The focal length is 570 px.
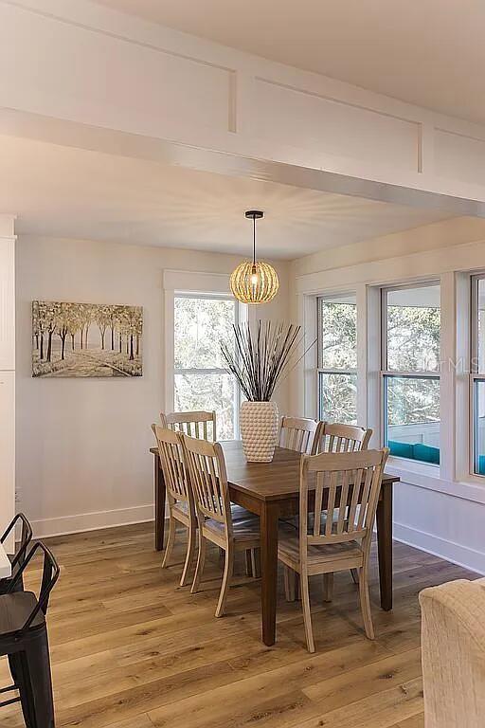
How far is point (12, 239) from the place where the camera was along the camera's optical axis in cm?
409

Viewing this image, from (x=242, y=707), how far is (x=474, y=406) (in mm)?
2644

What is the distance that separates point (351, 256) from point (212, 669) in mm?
3538

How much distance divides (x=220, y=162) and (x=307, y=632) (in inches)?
88.5

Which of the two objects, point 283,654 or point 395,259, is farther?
point 395,259

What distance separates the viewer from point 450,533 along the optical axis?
412cm

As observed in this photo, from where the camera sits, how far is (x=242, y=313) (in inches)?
226

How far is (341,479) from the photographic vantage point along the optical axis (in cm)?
298

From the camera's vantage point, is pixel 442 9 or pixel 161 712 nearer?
pixel 442 9

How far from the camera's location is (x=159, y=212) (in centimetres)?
393

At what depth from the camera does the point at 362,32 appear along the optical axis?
1739mm

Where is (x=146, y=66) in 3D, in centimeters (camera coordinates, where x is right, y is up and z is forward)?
(-29, 88, 170)

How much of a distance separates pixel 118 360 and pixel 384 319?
2.32m

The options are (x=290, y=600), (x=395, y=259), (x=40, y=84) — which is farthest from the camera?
(x=395, y=259)

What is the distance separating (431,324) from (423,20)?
297 centimetres

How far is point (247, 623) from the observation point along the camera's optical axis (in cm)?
313

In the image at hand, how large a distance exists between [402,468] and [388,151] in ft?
9.90

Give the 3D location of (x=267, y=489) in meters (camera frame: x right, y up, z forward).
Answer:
(0.13, -0.67, 3.05)

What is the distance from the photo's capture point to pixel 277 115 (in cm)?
192

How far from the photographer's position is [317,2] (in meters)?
1.59

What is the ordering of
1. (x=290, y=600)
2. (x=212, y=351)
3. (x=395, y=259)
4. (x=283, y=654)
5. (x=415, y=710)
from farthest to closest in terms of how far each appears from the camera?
(x=212, y=351) > (x=395, y=259) > (x=290, y=600) > (x=283, y=654) > (x=415, y=710)

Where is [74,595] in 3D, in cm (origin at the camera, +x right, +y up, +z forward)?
(-103, -142, 351)

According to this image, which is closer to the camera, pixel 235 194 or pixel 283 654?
pixel 283 654
